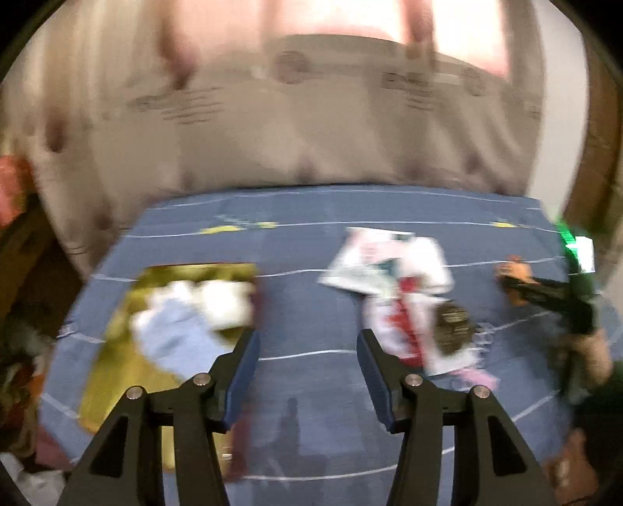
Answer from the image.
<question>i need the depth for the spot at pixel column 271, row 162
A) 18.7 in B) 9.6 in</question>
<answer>A</answer>
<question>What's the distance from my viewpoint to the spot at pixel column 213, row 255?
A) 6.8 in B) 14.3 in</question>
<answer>B</answer>
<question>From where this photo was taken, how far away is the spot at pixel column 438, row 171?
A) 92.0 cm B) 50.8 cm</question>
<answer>B</answer>
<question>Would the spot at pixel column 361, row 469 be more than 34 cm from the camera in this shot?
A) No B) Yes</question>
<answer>A</answer>
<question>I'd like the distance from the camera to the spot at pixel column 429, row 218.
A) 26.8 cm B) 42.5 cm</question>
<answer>B</answer>
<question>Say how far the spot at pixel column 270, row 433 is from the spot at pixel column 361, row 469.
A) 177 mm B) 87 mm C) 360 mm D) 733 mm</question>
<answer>B</answer>
